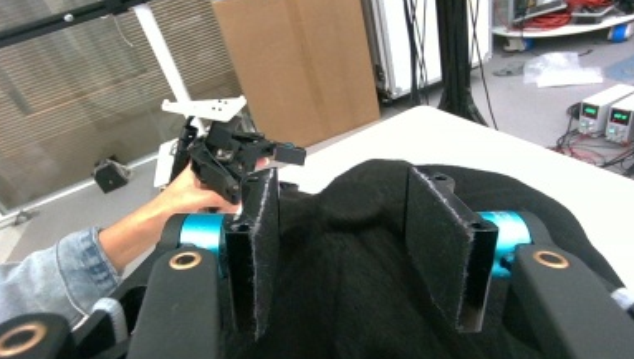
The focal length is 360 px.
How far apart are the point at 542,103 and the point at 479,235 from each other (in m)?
2.228

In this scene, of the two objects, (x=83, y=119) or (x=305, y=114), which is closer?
(x=305, y=114)

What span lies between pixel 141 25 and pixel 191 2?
0.361 meters

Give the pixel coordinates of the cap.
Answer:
(353, 260)

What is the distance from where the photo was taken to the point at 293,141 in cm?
197.9

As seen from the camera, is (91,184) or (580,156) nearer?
(580,156)

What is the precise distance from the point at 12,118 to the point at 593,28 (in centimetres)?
377.4

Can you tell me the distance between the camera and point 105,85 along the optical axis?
7.909 ft

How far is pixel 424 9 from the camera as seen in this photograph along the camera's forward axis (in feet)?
4.784

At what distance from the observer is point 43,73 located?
2260 millimetres

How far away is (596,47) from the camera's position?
7.627 feet

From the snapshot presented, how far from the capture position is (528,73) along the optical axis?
224.1 cm

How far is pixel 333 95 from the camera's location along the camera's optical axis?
193.0cm

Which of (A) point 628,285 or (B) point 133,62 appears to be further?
(B) point 133,62

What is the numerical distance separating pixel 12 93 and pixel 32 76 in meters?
0.170

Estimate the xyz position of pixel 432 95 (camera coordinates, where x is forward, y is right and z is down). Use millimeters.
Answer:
(2136, 681, -498)

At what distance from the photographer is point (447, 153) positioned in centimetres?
58.5

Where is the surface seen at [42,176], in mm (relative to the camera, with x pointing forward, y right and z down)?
(2518, -1986, -24)
